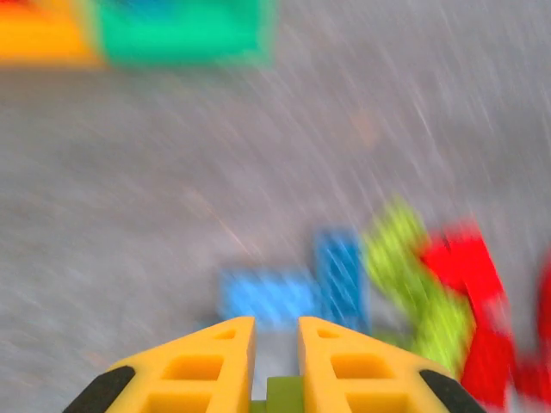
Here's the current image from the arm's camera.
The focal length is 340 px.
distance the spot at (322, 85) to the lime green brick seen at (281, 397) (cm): 27.2
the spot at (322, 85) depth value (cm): 29.9
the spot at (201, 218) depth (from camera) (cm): 25.6
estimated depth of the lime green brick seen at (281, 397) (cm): 7.9
